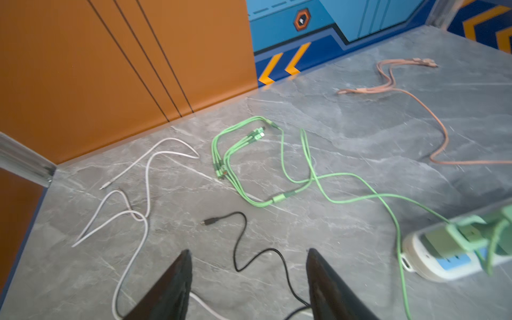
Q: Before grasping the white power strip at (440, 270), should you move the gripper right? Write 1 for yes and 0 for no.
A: 1
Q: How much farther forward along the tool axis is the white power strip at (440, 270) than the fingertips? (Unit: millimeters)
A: 65
